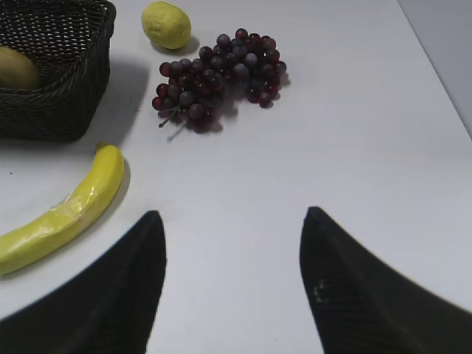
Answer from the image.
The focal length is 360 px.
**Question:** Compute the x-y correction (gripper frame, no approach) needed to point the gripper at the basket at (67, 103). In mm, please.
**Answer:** 167 mm to the left and 26 mm down

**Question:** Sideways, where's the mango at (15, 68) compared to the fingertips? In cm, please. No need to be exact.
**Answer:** 25 cm to the left

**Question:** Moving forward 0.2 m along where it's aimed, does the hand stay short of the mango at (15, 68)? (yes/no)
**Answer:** Yes

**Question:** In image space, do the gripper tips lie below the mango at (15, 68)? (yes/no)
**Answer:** Yes

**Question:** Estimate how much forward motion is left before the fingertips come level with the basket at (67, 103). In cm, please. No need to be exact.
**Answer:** 27 cm

